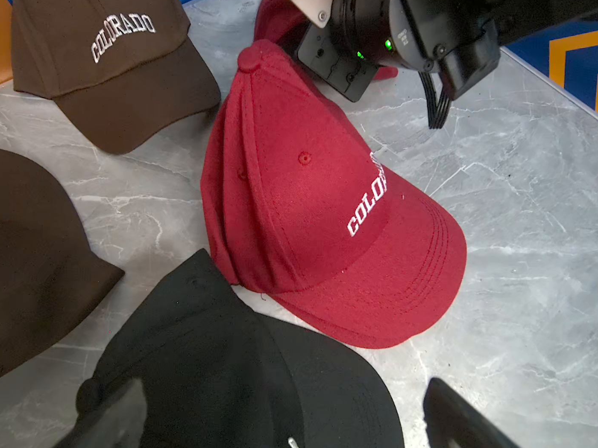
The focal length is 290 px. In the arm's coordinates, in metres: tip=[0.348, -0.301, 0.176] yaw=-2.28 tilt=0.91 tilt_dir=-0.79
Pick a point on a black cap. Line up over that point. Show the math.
Black cap: at (272, 410)
Spot straight below the gripper: (271, 383)
Offset right in the image ≈ 0.000 m
Offset up in the image ≈ -0.012 m
Image right, in the arm's axes = (cos(yaw), sin(yaw)) = (cos(-2.28), sin(-2.28)) = (-0.651, -0.759)
Image up, in the arm's axes = (-sin(yaw), cos(yaw)) = (0.759, -0.651)
Move = offset right × image right + offset up × image up = 0.000 × (-0.651, -0.759) + (-0.012) × (0.759, -0.651) = (-0.009, 0.008) m
New position = tip + move = (0.348, -0.301) + (-0.009, 0.008) = (0.339, -0.293) m
Length of the move = √((-0.009)² + 0.008²) = 0.012 m
Lined up to begin with (within 0.02 m)? 0.012 < 0.02, so yes
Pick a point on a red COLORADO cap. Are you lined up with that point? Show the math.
Red COLORADO cap: at (326, 234)
Spot straight below the gripper: (271, 383)
Offset right in the image ≈ 0.036 m
Offset up in the image ≈ 0.090 m
Image right, in the arm's axes = (cos(yaw), sin(yaw)) = (cos(-2.28), sin(-2.28)) = (-0.651, -0.759)
Image up, in the arm's axes = (-sin(yaw), cos(yaw)) = (0.759, -0.651)
Move = offset right × image right + offset up × image up = 0.036 × (-0.651, -0.759) + 0.090 × (0.759, -0.651) = (0.045, -0.086) m
New position = tip + move = (0.348, -0.301) + (0.045, -0.086) = (0.393, -0.387) m
Length of the move = √(0.045² + (-0.086)²) = 0.097 m
Lined up (within 0.02 m)? 0.097 ≥ 0.02, so no
